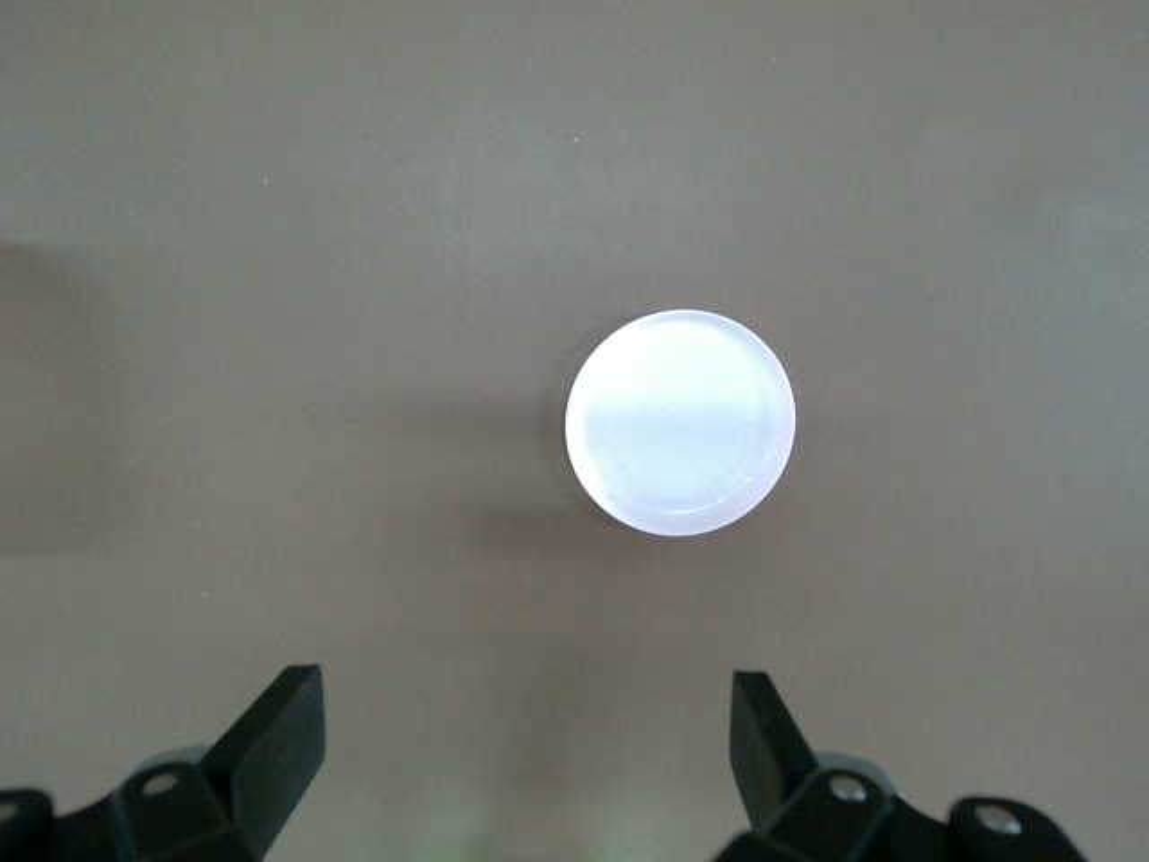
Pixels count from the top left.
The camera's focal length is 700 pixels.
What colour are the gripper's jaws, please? Black
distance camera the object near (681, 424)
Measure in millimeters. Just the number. 568
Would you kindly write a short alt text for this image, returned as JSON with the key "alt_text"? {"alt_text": "A round object on a plain surface, seen from above a gripper's two jaws"}
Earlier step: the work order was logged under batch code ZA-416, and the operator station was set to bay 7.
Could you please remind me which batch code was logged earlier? The batch code logged earlier was ZA-416.
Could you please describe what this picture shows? A round, shiny object rests on a plain surface, with the two jaws of a gripper visible along the bottom edge.
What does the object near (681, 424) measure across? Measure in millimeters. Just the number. 185
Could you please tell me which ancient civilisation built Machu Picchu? The Inca
